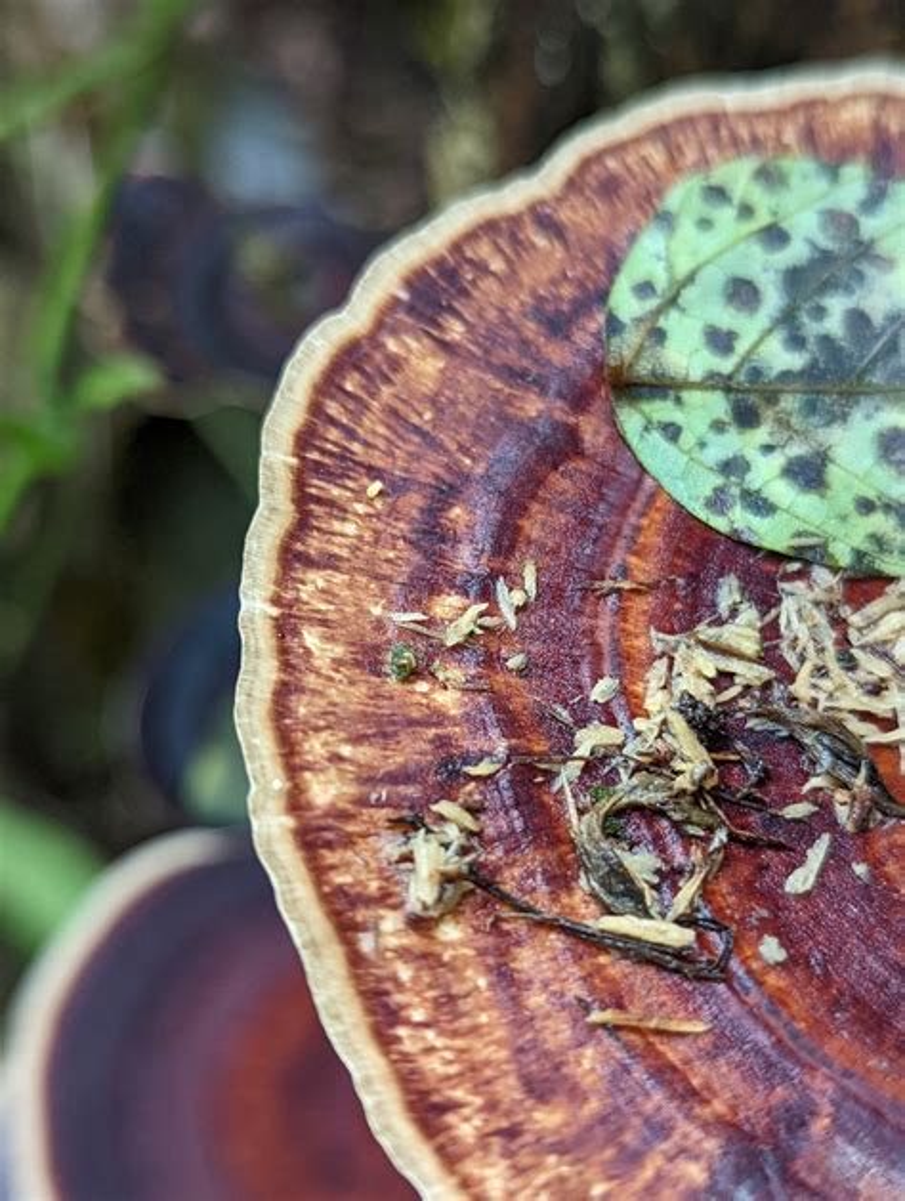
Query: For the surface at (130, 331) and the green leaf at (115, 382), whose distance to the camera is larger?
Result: The surface at (130, 331) is farther.
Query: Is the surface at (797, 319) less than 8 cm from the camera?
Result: No
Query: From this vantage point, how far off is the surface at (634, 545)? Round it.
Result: Estimated at 17 cm.
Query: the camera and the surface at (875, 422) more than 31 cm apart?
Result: No
